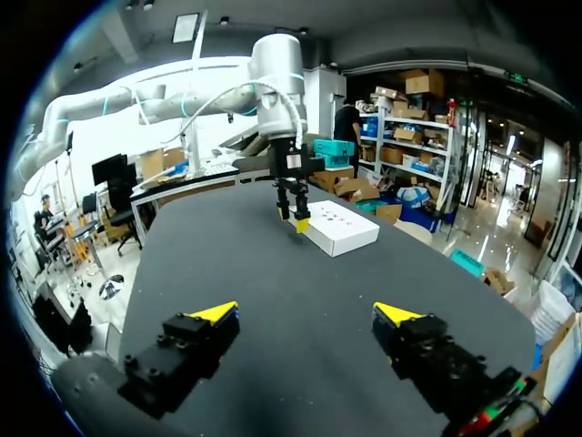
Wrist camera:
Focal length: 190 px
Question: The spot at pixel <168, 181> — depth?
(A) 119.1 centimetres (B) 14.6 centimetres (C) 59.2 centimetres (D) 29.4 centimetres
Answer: A

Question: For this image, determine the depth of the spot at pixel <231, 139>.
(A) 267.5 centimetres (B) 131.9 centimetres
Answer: A

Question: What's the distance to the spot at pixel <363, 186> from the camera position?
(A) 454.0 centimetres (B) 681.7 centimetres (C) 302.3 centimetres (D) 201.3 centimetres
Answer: D

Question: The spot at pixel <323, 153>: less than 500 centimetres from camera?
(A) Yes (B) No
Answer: A

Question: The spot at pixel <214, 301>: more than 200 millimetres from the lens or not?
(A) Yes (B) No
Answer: A

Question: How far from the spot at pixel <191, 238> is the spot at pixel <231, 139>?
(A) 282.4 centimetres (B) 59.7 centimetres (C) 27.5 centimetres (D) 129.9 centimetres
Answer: A

